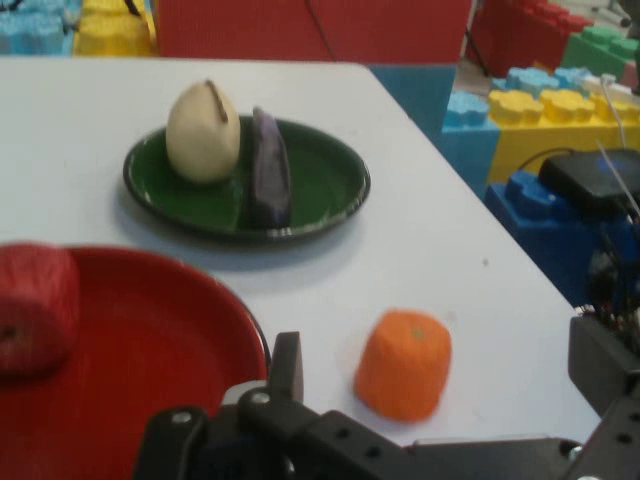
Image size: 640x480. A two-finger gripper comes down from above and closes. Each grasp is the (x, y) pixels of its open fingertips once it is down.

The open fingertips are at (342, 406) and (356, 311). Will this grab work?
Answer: No

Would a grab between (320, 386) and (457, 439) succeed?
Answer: No

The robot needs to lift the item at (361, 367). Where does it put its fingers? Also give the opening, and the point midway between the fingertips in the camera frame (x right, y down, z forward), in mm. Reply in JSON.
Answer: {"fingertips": [[346, 350], [461, 388]], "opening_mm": 76, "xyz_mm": [53, 84, 391]}

